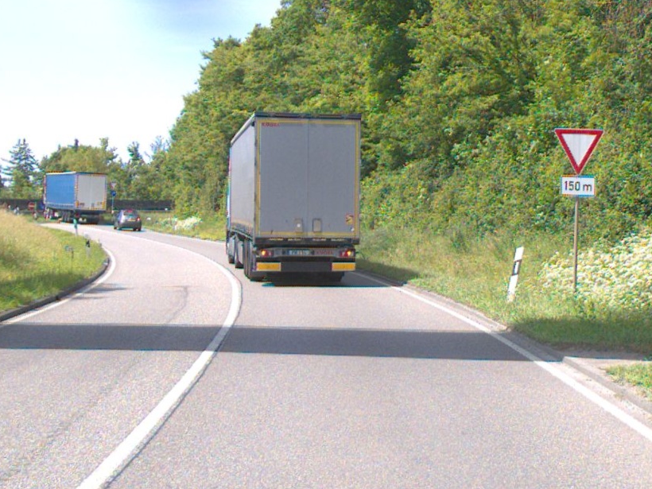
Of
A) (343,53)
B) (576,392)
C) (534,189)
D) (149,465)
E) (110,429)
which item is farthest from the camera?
(343,53)

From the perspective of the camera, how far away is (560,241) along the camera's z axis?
29.8 meters

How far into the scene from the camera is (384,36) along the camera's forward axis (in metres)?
59.0

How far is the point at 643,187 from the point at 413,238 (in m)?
22.8

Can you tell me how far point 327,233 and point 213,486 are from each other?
22537 millimetres

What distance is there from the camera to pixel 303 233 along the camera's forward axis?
30.2m

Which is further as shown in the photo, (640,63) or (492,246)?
(492,246)

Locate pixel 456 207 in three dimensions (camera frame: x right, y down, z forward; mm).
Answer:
(4551, -1217, 44790)

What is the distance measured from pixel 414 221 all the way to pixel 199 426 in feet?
132

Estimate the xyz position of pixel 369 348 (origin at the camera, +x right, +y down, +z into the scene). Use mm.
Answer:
(533, 1223, 15827)

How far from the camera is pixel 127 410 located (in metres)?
10.9

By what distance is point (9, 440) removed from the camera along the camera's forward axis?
9.41 metres

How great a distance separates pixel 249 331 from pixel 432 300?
7575mm

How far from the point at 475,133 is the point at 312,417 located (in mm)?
36979

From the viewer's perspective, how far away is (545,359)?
47.1 feet

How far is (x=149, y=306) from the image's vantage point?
24357 millimetres

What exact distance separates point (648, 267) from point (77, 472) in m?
12.7

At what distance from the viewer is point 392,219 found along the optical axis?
53575mm

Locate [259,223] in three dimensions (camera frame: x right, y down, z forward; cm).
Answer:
(-153, -46, 3001)

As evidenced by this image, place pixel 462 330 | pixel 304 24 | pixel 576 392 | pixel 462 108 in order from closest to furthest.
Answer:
pixel 576 392 → pixel 462 330 → pixel 462 108 → pixel 304 24

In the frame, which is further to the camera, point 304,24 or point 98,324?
point 304,24

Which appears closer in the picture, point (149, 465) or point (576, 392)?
point (149, 465)

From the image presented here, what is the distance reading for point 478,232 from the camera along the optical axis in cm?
3877
